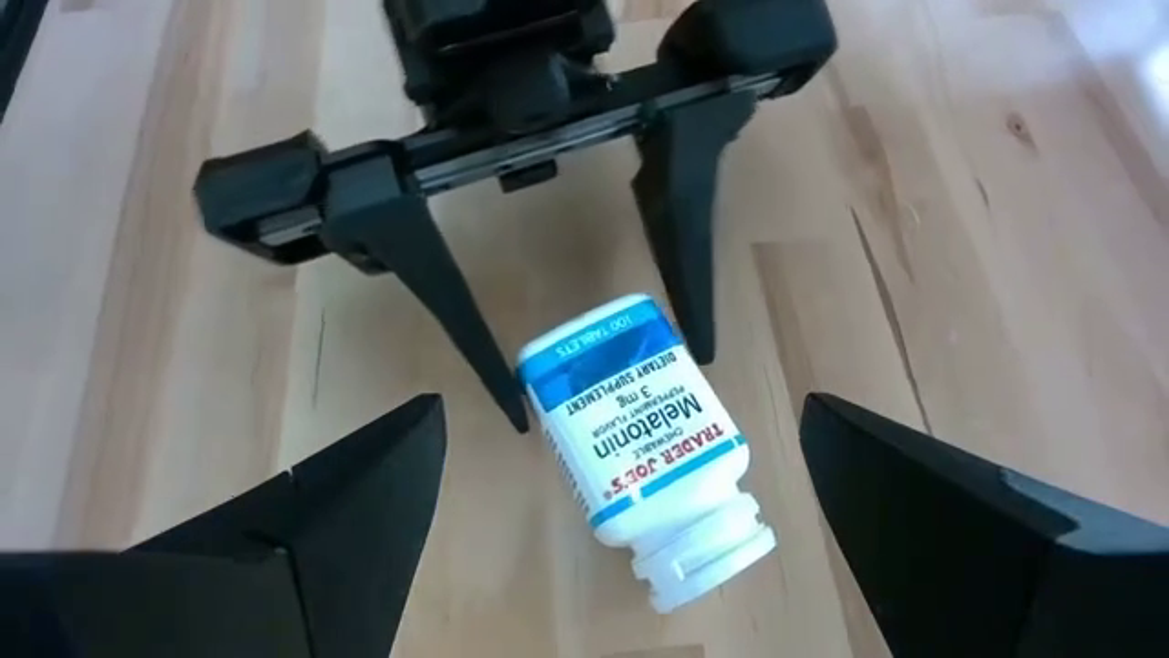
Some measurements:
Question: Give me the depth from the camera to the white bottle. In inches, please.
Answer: Roughly 6.5 in

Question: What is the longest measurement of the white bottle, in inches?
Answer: Roughly 3.3 in

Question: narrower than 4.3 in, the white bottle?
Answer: Yes

